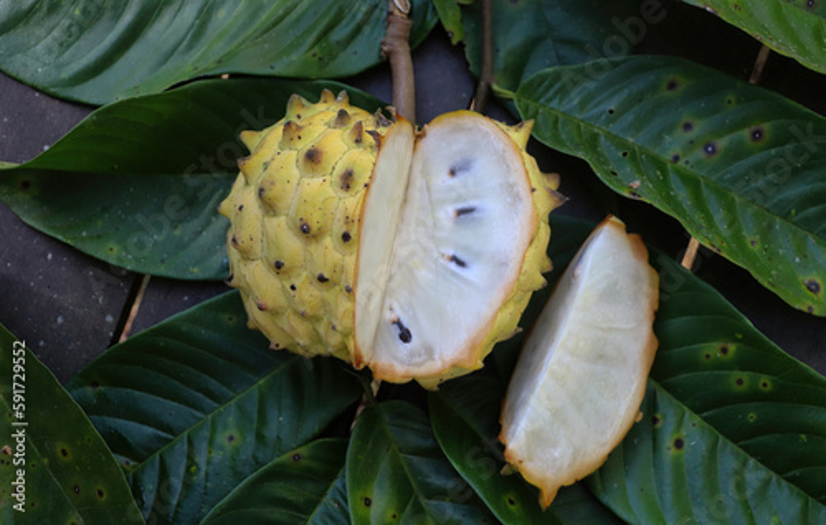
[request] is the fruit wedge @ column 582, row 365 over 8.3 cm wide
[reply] nope
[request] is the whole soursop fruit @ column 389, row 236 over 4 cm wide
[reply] yep
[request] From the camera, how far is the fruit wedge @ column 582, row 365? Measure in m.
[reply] 0.439 m
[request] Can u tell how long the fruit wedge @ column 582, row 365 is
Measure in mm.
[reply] 93 mm
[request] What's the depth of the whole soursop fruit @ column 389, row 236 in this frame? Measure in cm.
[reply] 41.4 cm
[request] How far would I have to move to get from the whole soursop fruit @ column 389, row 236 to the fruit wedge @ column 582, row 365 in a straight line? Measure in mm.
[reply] 81 mm
